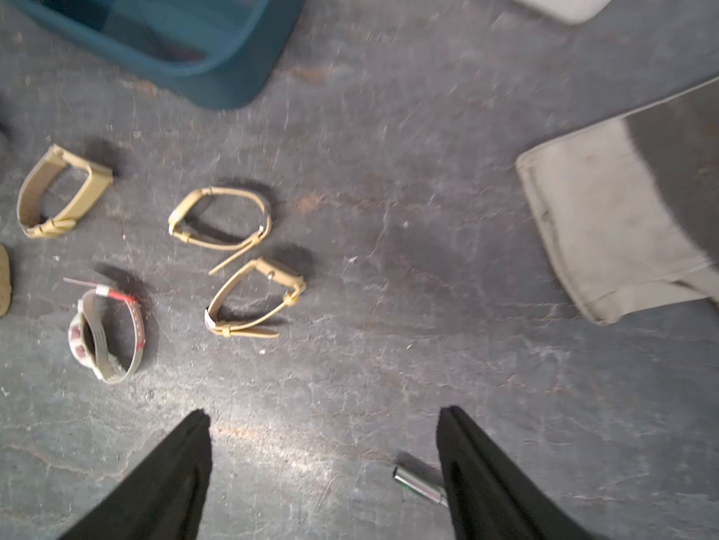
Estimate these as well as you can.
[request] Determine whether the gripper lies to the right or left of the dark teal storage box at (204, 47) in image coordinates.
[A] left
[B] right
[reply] [B] right
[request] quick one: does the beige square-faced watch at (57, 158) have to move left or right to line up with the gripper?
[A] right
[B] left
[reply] [A] right
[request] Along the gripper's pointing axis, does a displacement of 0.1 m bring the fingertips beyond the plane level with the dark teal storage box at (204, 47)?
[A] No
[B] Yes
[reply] [A] No
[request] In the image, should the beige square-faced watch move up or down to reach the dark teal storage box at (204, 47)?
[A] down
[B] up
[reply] [B] up
